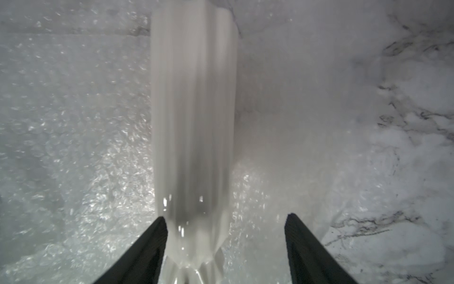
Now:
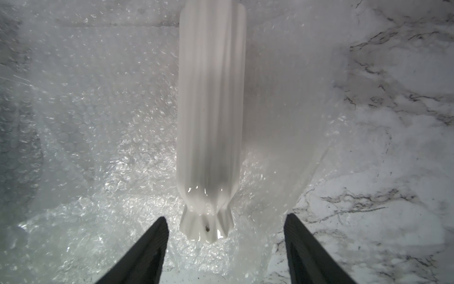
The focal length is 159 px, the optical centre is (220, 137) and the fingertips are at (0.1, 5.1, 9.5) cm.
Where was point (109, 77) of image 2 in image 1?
[76, 99]
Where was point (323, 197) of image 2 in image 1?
[327, 223]
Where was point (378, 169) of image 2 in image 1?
[384, 192]
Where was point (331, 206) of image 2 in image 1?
[335, 231]
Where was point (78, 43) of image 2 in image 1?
[30, 55]
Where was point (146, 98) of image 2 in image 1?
[124, 125]
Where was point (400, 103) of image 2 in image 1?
[411, 122]
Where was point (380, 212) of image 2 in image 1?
[383, 235]
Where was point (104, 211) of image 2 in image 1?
[81, 257]
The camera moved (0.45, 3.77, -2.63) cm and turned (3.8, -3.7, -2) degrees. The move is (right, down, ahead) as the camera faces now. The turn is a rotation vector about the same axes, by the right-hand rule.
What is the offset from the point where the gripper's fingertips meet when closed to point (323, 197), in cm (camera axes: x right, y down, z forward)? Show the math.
Match in image 1: (327, 223)
Lens distortion: small
Corrected for the turn = (327, 223) rotated by (-3.8, 3.7, 2) degrees = (344, 246)
Shift in y = 246 - 197 = 49 px
Pixels from centre = 246 - 137 = 109 px
Depth = (focal length * move down - pixels from centre * move ahead) / shift = (159 * 3.77 - 109 * (-2.63)) / 49 = (599.43 - (-286.67)) / 49 = 886.1 / 49 = 18.1 cm
Right of the camera: about 11.7 cm
Down from the camera: about 6.4 cm
From the fingertips = (right, down, depth) - fingertips = (11.7, 6.4, 18.1) - (0.1, 5.1, 9.5) = (11.6, 1.3, 8.6) cm
If I closed now, would that point be between the fingertips? no
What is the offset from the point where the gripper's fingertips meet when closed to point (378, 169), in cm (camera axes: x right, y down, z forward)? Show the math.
Match in image 1: (384, 192)
Lens distortion: small
Corrected for the turn = (384, 192) rotated by (-3.8, 3.7, 2) degrees = (409, 215)
Shift in y = 215 - 169 = 46 px
Pixels from centre = 215 - 137 = 78 px
Depth = (focal length * move down - pixels from centre * move ahead) / shift = (159 * 3.77 - 78 * (-2.63)) / 46 = (599.43 - (-205.14)) / 46 = 804.57 / 46 = 17.5 cm
Right of the camera: about 17.4 cm
Down from the camera: about 3.2 cm
From the fingertips = (right, down, depth) - fingertips = (17.4, 3.2, 17.5) - (0.1, 5.1, 9.5) = (17.3, -1.9, 8.0) cm
If I closed now, would that point be between the fingertips? no
